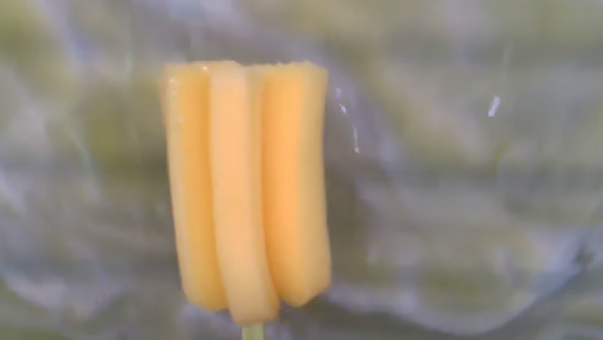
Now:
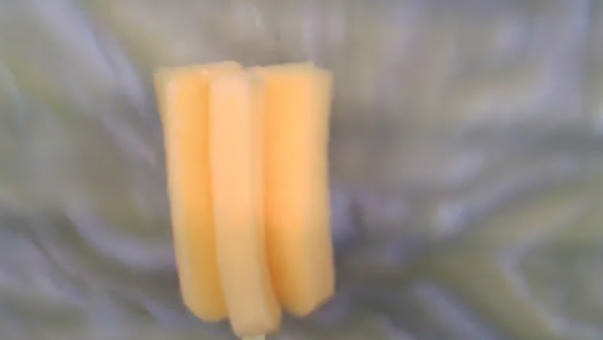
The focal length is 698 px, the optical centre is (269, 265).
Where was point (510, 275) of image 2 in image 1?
out of view
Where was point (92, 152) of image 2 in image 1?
[334, 202]
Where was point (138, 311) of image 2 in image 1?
out of view
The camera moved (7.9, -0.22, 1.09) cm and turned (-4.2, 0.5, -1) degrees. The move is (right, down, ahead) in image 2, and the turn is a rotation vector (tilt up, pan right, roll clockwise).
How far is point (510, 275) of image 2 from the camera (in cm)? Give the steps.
Same point in image 1: out of view, so can't triangulate
Depth ≈ 25.0 cm
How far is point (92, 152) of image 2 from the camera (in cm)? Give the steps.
Same point in image 1: (334, 202)
Lens distortion: small
With the camera's turn undone = (334, 202) rotated by (4.2, -0.5, 1) degrees = (330, 151)
Parallax in x = 330 - 92 = 238 px
Pixels from centre = 330 - 269 = 61 px
Depth = (focal length · move right - pixels from centre · move ahead) / parallax = (698 · 7.9 - 61 · 1.09) / 238 = (5514.2 - 66.49) / 238 = 5447.71 / 238 = 22.9 cm
